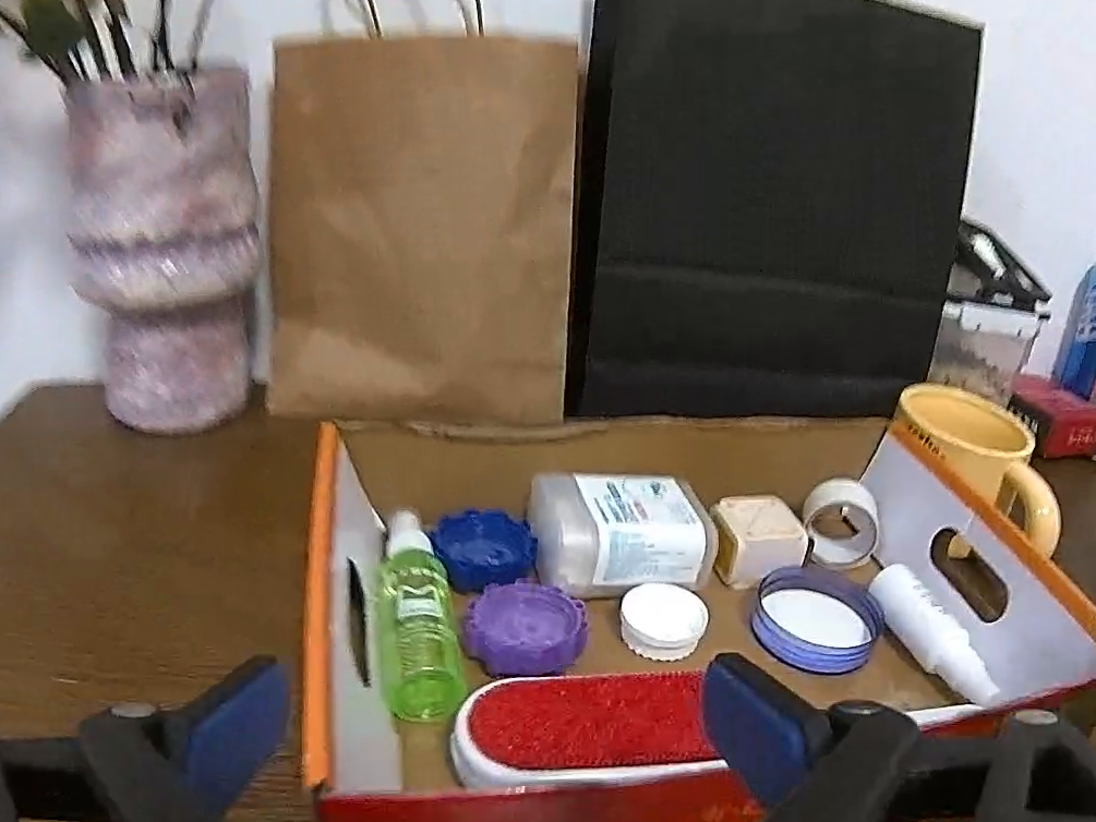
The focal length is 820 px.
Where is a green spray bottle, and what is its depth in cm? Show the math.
Pixel: (417, 624)
Edge pixels: (375, 625), (454, 611)
Size in the image = sqrt((454 - 375)**2 + (625 - 611)**2) = 80 px
Real size ~ 3.4 cm
Depth = focal length * real size / size in the image = 820 * 3.4 / 80 = 34.9 cm
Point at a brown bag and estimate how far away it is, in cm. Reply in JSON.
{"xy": [420, 230], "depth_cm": 51.6}
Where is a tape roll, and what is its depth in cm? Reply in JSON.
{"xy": [842, 520], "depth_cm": 42.9}
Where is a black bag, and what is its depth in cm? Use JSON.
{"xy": [777, 198], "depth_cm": 47.2}
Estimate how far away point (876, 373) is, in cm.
52.6
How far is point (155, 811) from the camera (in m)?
0.072
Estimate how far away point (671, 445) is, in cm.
43.1
